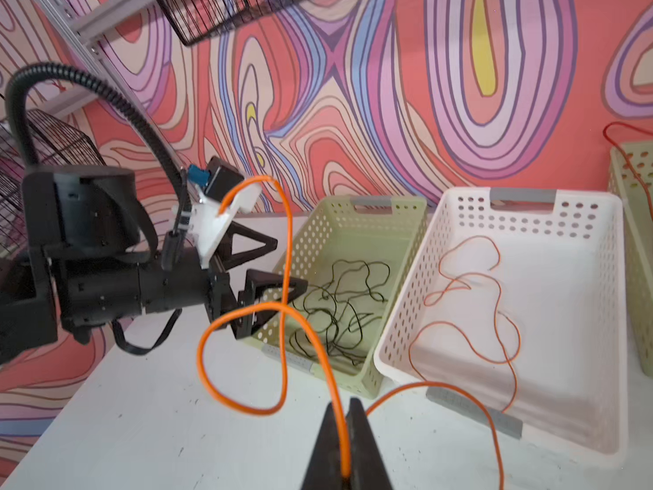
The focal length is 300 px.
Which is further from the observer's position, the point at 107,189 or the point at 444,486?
the point at 444,486

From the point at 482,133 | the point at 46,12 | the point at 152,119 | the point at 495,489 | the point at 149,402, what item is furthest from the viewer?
the point at 152,119

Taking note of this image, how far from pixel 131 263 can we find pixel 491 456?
390mm

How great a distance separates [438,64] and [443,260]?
280 millimetres

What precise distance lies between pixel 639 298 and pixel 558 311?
81 mm

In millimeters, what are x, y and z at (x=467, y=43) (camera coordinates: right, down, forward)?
(198, -263, 406)

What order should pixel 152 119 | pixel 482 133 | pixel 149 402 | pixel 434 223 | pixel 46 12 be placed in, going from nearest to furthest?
pixel 434 223
pixel 482 133
pixel 149 402
pixel 46 12
pixel 152 119

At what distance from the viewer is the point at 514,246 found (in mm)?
440

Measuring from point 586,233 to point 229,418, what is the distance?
21.85 inches

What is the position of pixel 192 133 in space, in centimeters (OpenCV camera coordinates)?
(-32.3, -25.4, 74.0)

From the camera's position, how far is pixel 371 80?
1.621 feet

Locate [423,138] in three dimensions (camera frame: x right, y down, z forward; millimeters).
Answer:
(172, -178, 520)

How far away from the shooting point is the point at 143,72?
0.669 metres

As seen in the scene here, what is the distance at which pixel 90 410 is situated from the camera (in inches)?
21.94

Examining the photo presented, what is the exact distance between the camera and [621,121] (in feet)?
1.275

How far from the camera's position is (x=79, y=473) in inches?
18.78

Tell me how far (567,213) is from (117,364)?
81.8 cm

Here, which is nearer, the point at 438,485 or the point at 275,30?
the point at 438,485

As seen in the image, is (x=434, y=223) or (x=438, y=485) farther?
(x=434, y=223)

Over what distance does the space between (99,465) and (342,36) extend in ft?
2.385

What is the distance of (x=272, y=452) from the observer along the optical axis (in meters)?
0.385

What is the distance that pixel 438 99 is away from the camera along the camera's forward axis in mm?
470

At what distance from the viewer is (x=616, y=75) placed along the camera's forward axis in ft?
1.191
